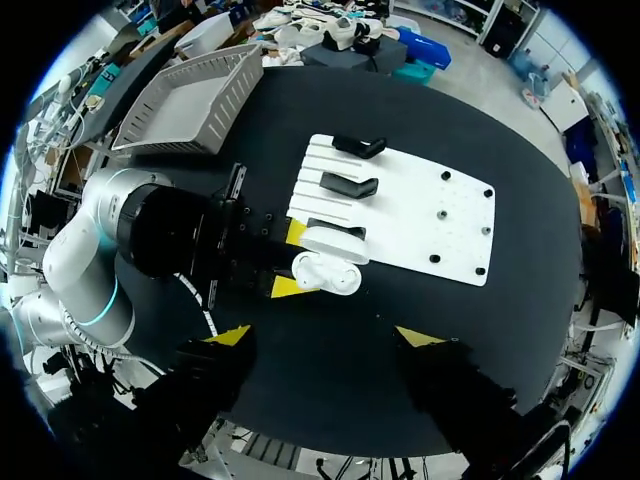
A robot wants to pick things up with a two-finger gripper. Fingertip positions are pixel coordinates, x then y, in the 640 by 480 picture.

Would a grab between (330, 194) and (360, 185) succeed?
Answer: No

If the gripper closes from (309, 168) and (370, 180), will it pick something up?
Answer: No

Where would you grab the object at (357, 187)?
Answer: [[344, 205], [351, 175]]

